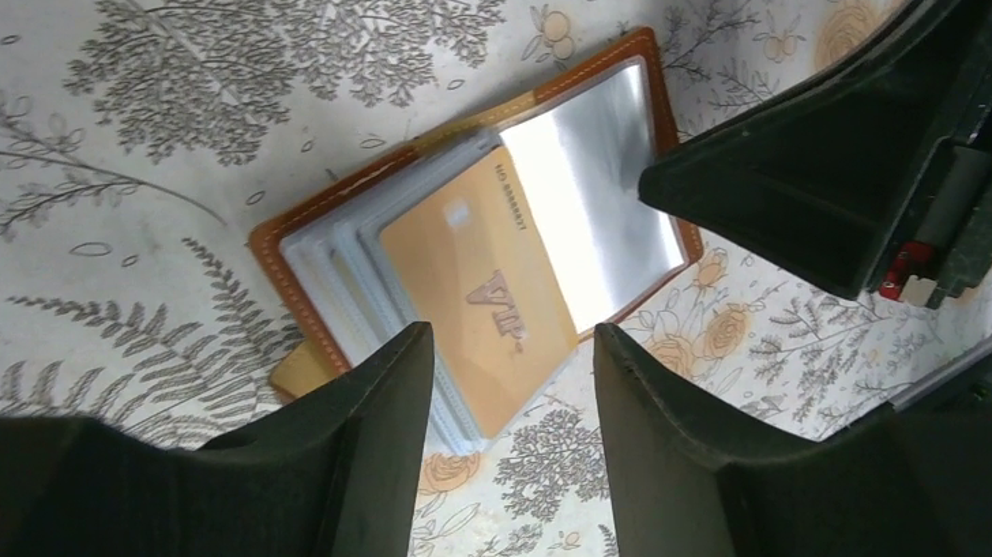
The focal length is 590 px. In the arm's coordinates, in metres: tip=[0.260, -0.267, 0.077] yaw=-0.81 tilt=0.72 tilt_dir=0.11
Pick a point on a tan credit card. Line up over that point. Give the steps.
Tan credit card: at (463, 243)
Spot straight below the gripper: (458, 277)
Gap right in the image ≈ 0.003 m
Gap up in the image ≈ 0.011 m
Image right, in the arm's axes = (cos(yaw), sin(yaw)) = (cos(-0.81), sin(-0.81)) = (0.689, -0.724)
Image up, in the arm's axes = (-sin(yaw), cos(yaw)) = (0.724, 0.689)
Move = gap right × image right + gap up × image up = 0.003 × (0.689, -0.724) + 0.011 × (0.724, 0.689) = (0.010, 0.005) m
Target = tip + move = (0.260, -0.267) + (0.010, 0.005) = (0.270, -0.262) m
Distance to move = √(0.010² + 0.005²) = 0.011 m
Lined up before moving (within 0.02 m)? 0.011 < 0.02, so yes
